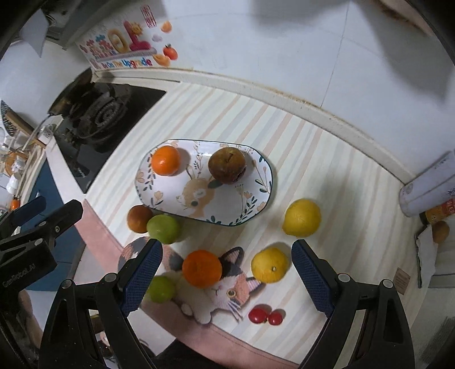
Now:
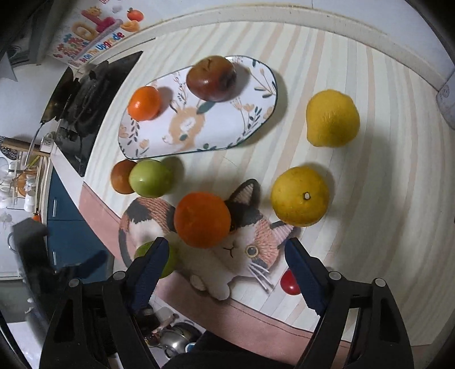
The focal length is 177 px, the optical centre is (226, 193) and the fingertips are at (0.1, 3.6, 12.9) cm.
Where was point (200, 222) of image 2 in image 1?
[203, 272]
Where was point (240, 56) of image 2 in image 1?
[251, 148]
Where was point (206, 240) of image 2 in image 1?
[203, 283]
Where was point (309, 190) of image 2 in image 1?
[276, 266]
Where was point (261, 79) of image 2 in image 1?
[262, 174]
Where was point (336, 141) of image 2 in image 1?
[301, 234]
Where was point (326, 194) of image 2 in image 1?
[285, 268]
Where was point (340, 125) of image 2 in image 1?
[305, 228]
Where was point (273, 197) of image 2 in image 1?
[252, 265]
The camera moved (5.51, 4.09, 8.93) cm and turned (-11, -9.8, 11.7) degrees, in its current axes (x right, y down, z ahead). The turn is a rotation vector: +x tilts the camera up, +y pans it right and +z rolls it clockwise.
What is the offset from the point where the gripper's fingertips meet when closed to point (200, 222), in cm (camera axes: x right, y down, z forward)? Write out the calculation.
In image 1: (203, 272)
Lens distortion: small
With the camera's turn undone = (203, 272) rotated by (11, 9.8, -11.7) degrees = (246, 234)
Disparity in x = 246 − 200 = 46 px
Pixels from centre = 246 − 226 = 20 px
Depth = (focal length × move right − pixels from centre × move ahead) ÷ disparity = (177 × 5.51 − 20 × 8.93) ÷ 46 = (975.27 − 178.6) ÷ 46 = 796.67 ÷ 46 = 17.3 cm
Right of the camera = (x − centre x) × depth ÷ focal length = (200 − 226) × 17.3 ÷ 177 = -2.5 cm
Down from the camera = (y − centre y) × depth ÷ focal length = (222 − 193) × 17.3 ÷ 177 = 2.8 cm
Offset = (right, down, depth) − fingertips = (-2.5, 2.8, 17.3) − (0.1, 3.6, 12.9) = (-2.6, -0.8, 4.4) cm
If I closed now, would that point be between the fingertips? no
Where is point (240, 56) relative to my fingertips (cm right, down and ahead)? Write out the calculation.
In image 1: (251, 148)
Lens distortion: too large to triangulate
Estimated depth ≈ 19.3 cm
Right of the camera ≈ 2.0 cm
Down from the camera ≈ -19.4 cm
Offset = (right, down, depth) − fingertips = (2.0, -19.4, 19.3) − (0.1, 3.6, 12.9) = (1.9, -23.0, 6.4) cm
If I closed now, would that point be between the fingertips? no
